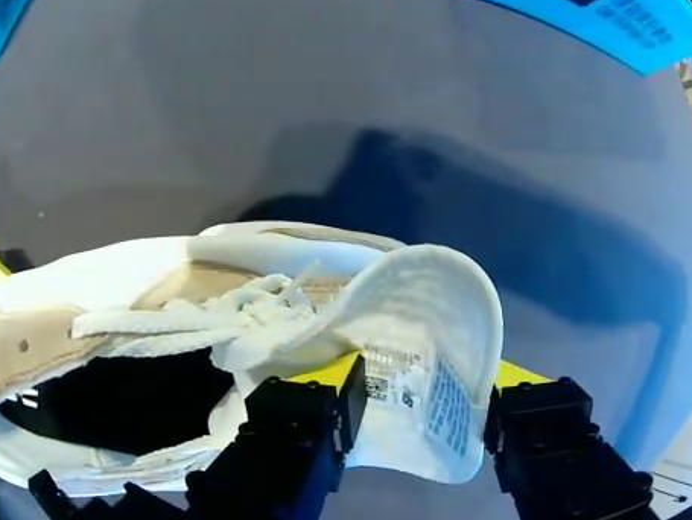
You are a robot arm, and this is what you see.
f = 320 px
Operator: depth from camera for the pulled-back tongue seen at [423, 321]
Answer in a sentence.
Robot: Relative to the camera, the pulled-back tongue seen at [423, 321] sits at a depth of 113 millimeters.
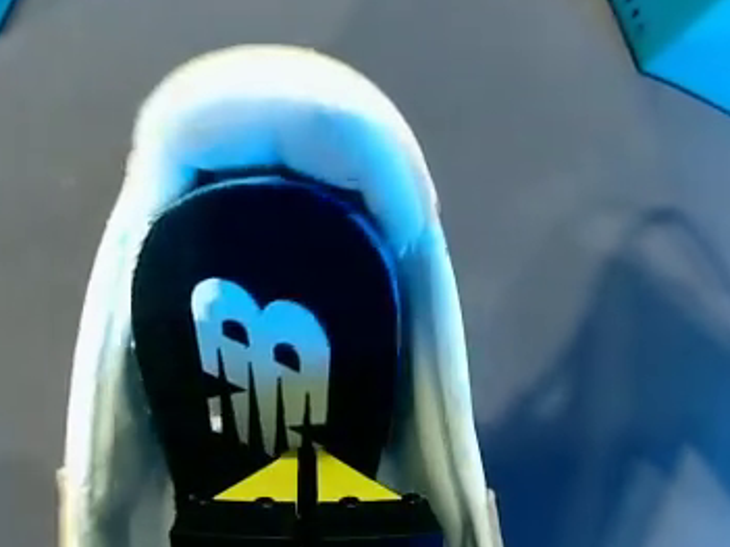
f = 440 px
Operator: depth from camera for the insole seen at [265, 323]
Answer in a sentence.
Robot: Relative to the camera, the insole seen at [265, 323] sits at a depth of 85 millimeters.
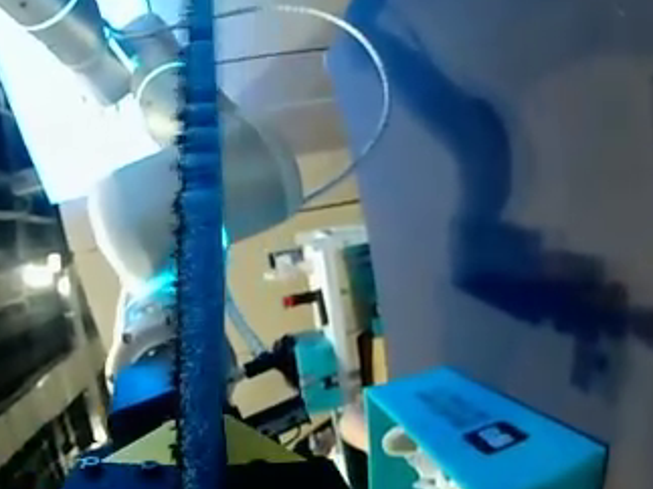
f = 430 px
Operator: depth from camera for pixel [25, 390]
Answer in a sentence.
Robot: Relative to the camera, pixel [25, 390] sits at a depth of 4303 millimeters.
